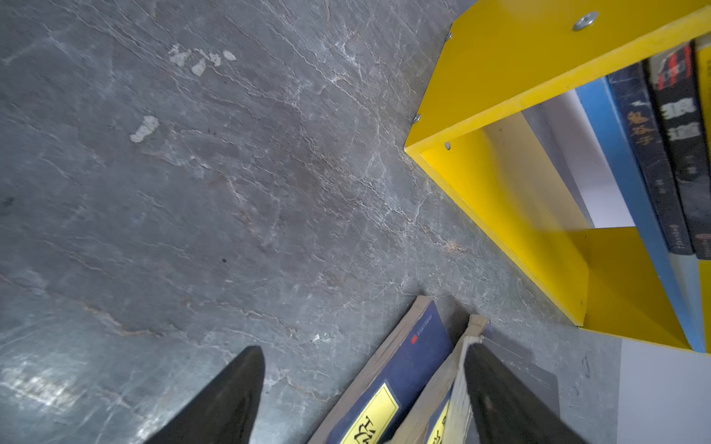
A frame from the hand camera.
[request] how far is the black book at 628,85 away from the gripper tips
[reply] Estimated at 191 mm.
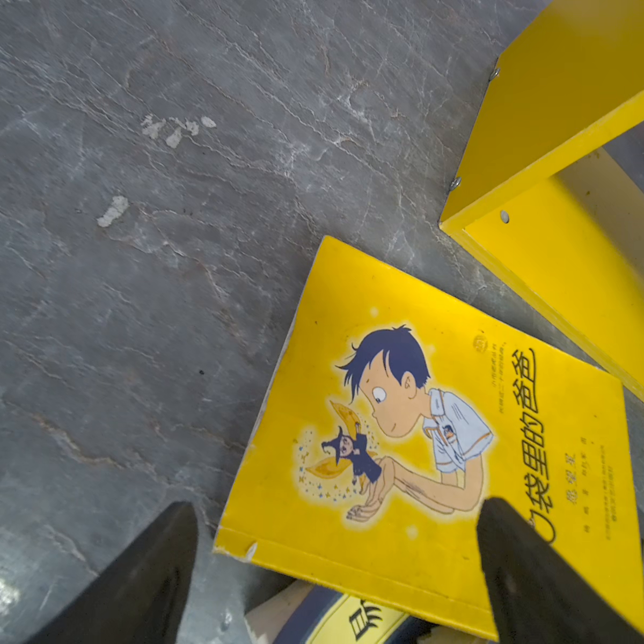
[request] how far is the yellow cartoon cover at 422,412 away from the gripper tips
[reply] Estimated at 105 mm.
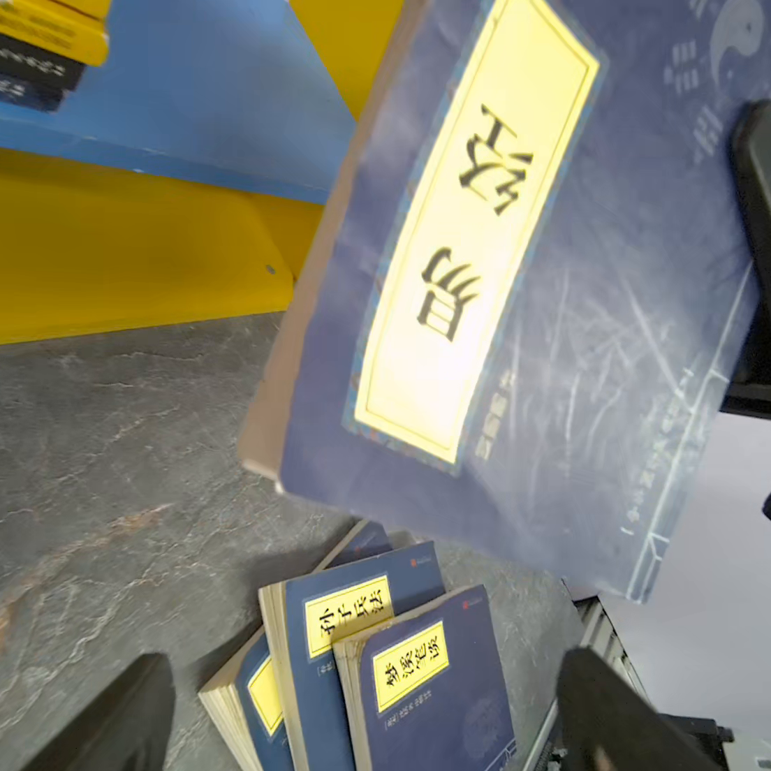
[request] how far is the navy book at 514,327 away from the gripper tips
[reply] Estimated at 81 mm.
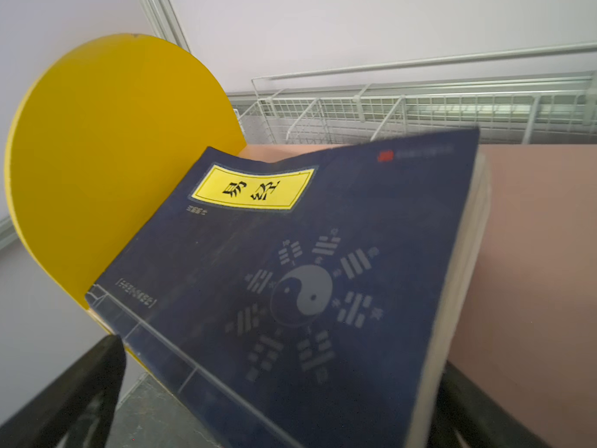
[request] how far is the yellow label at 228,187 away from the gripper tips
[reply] Estimated at 114 mm.
